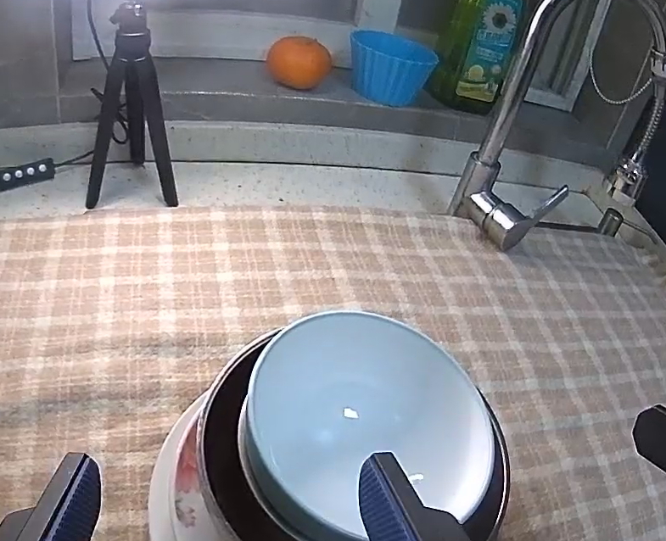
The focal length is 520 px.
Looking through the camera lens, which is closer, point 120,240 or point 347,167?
point 120,240

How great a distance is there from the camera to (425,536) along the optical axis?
0.283 ft

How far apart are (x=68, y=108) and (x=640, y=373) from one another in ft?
2.207

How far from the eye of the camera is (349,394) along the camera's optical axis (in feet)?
0.764

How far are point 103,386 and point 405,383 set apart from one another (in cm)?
19.5

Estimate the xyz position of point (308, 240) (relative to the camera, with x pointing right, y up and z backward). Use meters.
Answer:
(-0.022, 0.028, -0.477)

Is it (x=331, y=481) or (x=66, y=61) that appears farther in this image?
(x=66, y=61)

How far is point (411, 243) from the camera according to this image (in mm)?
511

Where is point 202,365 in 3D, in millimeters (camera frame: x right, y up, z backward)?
(-89, -65, -344)

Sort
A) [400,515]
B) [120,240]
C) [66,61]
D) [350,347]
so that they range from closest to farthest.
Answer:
[400,515] < [350,347] < [120,240] < [66,61]

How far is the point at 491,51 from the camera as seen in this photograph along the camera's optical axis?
0.615m

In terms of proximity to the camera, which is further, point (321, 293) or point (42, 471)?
point (321, 293)

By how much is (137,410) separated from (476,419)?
0.210m

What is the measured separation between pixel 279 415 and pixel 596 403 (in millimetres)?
347

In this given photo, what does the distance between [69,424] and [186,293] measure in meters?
0.139

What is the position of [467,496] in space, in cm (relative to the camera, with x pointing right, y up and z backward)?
(5.8, -8.9, -19.3)

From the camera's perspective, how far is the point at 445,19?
693 mm

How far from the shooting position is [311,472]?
0.617ft

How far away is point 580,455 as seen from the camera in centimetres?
36.8

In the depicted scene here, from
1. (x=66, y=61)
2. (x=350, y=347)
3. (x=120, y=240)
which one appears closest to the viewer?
(x=350, y=347)

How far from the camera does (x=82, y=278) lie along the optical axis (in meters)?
0.375

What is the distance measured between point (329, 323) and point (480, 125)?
53.9cm

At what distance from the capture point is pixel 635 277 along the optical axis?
23.36 inches
